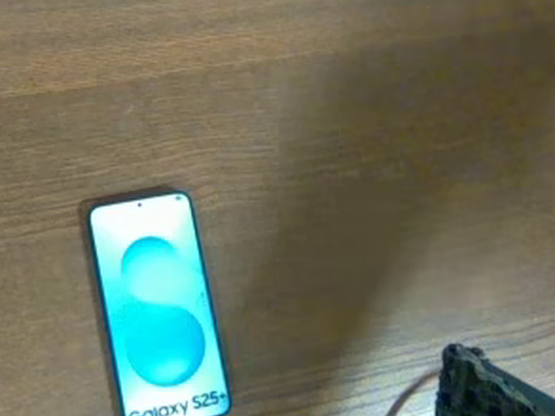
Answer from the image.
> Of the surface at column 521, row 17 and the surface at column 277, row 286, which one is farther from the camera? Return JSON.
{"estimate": "surface at column 521, row 17"}
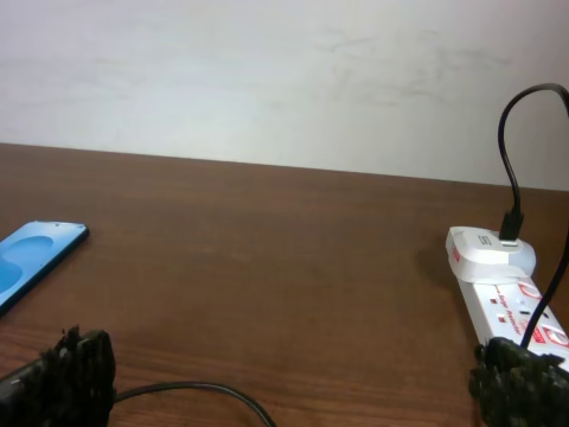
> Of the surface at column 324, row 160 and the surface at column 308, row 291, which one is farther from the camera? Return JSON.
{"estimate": "surface at column 324, row 160"}
